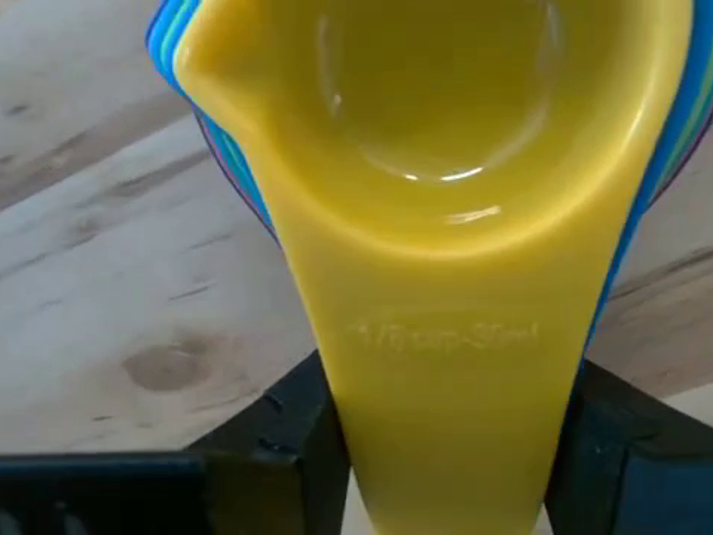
Prompt: how far away is the stacked handles seen at (449, 370) from the camera in this shot
Measure in m. Just the number.
Response: 0.069

Prompt: What's the distance to the point at (183, 284) from the camera position (m)? Just the number.
Response: 0.154

Prompt: farther from camera: the point at (285, 52) than the point at (127, 271)?
Response: no

Prompt: how far is it the stacked handles seen at (449, 370) to the point at (274, 497)
Measure in m. Just the number.
Response: 0.031

Prompt: What distance separates the point at (61, 179) from the camera (m)? Just the number.
Response: 0.148

